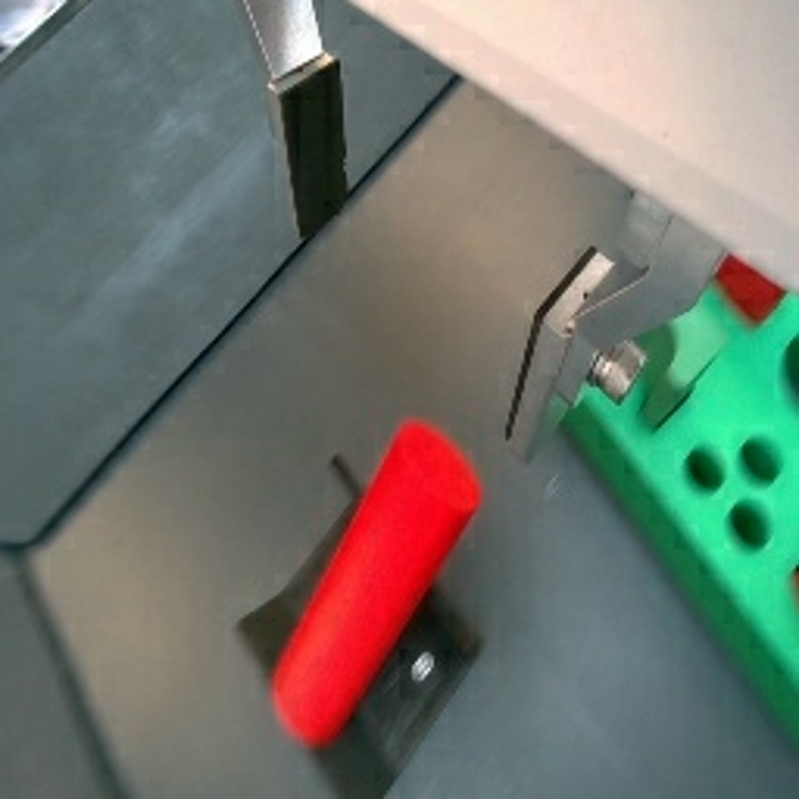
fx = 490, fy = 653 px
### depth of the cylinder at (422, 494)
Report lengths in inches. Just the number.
9.1

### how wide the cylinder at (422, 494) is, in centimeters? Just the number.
5.1

